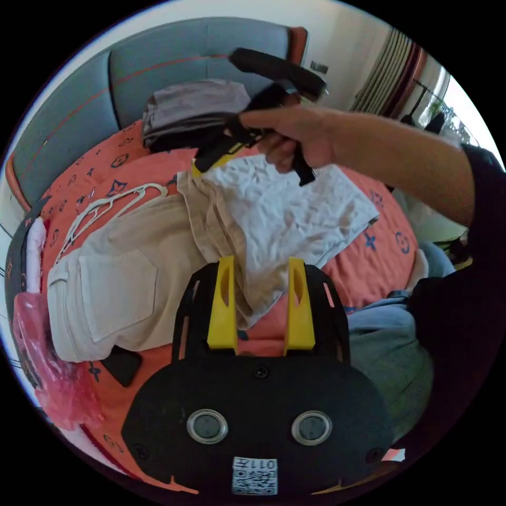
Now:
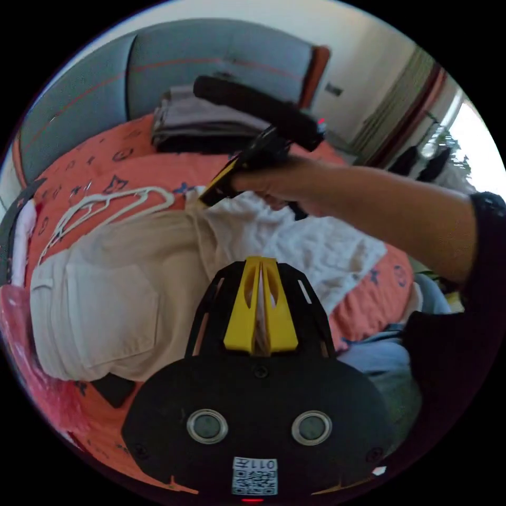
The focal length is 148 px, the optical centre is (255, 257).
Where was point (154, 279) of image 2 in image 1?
[153, 256]
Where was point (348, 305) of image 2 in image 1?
[341, 269]
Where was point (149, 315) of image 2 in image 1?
[149, 286]
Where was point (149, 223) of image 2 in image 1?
[147, 212]
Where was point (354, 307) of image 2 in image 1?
[349, 272]
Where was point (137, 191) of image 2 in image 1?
[136, 189]
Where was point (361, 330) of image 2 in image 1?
[360, 296]
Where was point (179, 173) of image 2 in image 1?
[171, 167]
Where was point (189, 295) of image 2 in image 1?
[182, 266]
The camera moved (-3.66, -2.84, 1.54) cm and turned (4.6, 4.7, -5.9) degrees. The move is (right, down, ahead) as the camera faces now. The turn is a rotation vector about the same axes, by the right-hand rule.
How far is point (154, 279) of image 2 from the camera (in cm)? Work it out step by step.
Same point in image 1: (153, 256)
Lens distortion: too large to triangulate
Depth by eye ≈ 15.1 cm
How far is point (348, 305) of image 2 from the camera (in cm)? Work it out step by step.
Same point in image 1: (341, 269)
Lens distortion: too large to triangulate
Depth by eye ≈ 22.5 cm
